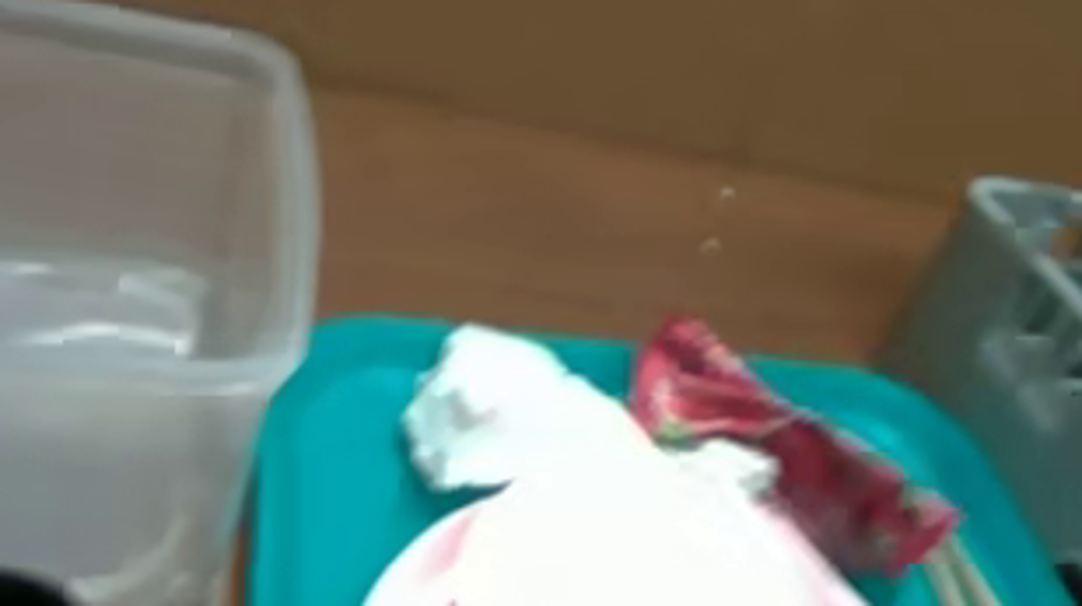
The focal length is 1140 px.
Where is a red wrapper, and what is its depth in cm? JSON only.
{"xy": [870, 520], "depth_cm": 41.4}
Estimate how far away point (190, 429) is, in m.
0.267
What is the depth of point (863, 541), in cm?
41.8
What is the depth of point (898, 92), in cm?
70.9
